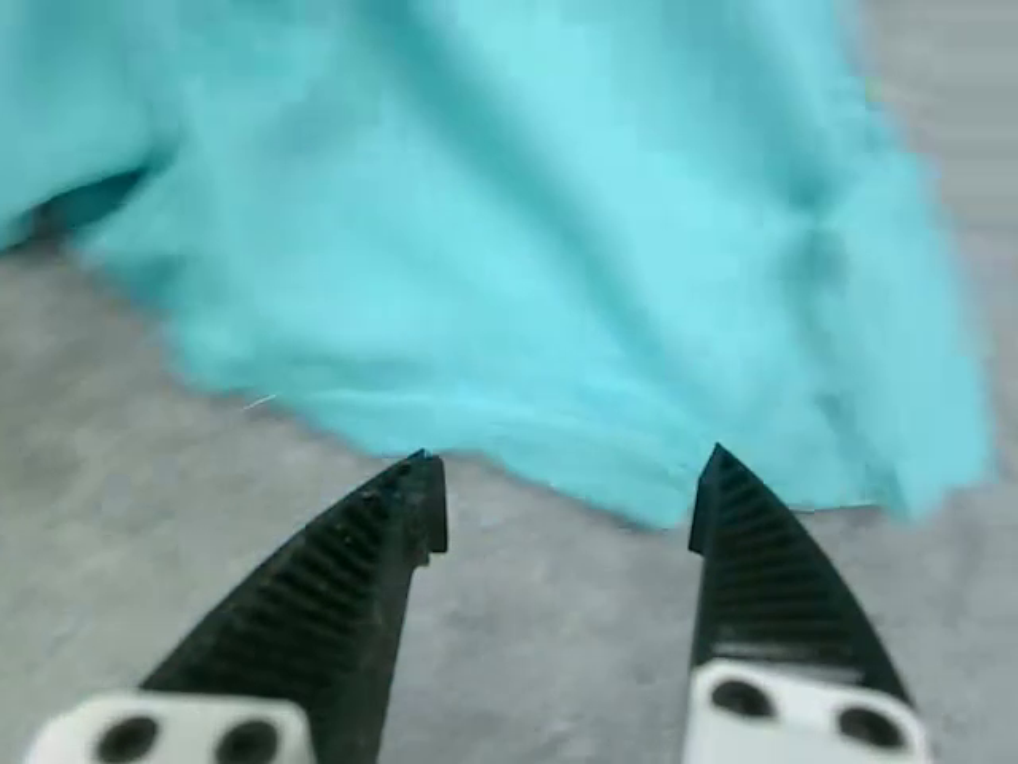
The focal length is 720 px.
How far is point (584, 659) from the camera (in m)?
0.254
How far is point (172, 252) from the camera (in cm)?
19.6
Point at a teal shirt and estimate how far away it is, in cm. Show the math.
Position in the image: (525, 239)
Endpoints: (86, 264), (953, 264)
Apparent size = 953 − 86 = 867 px
Actual size ≈ 26.5 cm
Depth = focal length × actual size / apparent size = 720 × 26.5 / 867 = 22.0 cm
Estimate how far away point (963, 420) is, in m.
0.256
